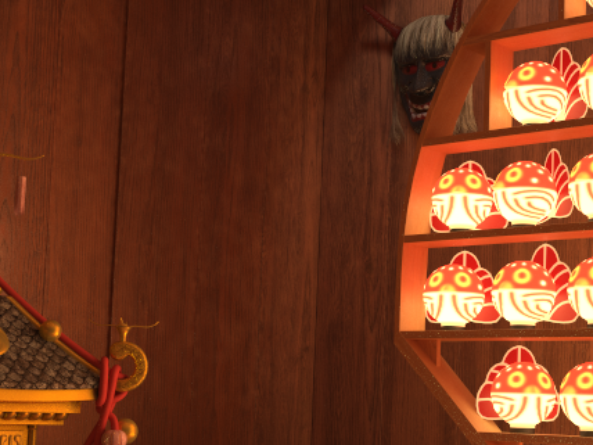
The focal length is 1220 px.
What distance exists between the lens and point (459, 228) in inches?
108

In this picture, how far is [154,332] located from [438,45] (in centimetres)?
114

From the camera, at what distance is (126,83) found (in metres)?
3.26

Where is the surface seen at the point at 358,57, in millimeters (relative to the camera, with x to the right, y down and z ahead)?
(192, -508, 3812)

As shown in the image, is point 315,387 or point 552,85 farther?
point 315,387

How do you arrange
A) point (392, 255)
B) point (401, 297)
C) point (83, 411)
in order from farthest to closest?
point (392, 255) > point (83, 411) > point (401, 297)

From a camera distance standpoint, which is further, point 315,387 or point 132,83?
point 315,387

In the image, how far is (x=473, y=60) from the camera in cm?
283

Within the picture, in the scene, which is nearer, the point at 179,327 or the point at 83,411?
the point at 83,411

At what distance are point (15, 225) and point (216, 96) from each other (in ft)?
2.60

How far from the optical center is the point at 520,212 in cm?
263

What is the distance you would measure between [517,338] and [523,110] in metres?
0.50

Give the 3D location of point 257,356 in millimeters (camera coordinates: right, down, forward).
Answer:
(-115, 393, 3567)

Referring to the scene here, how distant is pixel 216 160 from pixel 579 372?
1.39 metres

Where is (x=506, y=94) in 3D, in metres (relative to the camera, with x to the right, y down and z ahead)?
(0.46, -0.28, 2.68)

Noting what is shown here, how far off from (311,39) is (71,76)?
964mm

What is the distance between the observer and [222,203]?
11.5 feet

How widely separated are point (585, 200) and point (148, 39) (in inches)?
53.3

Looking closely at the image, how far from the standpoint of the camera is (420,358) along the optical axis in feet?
8.97

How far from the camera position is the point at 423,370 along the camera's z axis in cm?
272

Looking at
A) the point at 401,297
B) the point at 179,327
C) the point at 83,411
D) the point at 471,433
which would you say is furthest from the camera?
the point at 179,327

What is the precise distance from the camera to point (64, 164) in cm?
309

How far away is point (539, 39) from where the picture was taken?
271cm
